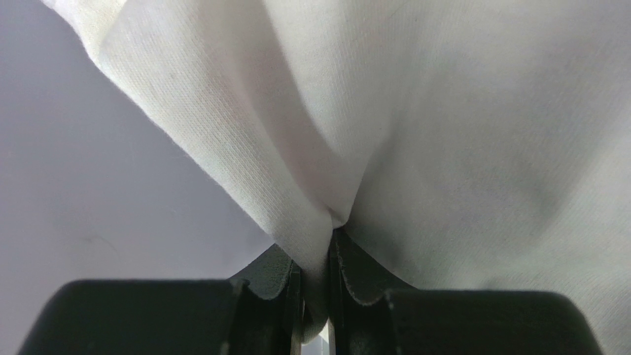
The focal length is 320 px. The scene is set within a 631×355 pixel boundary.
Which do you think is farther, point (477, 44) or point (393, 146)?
point (393, 146)

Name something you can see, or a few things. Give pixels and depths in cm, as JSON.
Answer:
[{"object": "white t-shirt", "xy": [460, 133], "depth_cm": 10.2}]

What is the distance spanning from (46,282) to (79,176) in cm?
4.3

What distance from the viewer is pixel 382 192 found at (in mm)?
122

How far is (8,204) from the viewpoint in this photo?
106 millimetres

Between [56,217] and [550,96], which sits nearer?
[550,96]

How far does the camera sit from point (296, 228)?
0.110m

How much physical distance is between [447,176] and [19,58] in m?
0.141

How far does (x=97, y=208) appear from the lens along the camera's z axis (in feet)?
0.408

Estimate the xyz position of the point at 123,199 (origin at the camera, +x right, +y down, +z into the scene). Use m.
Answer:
(-0.078, 0.007, 0.126)

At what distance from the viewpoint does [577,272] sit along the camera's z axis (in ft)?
0.317

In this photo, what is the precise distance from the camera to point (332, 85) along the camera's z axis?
109mm

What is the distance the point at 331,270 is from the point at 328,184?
0.047 metres

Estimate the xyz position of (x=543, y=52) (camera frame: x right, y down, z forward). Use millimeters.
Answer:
(60, -34, 85)

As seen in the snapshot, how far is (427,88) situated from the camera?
0.343 feet

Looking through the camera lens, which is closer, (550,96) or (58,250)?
(550,96)

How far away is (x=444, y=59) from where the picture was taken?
9.9 centimetres
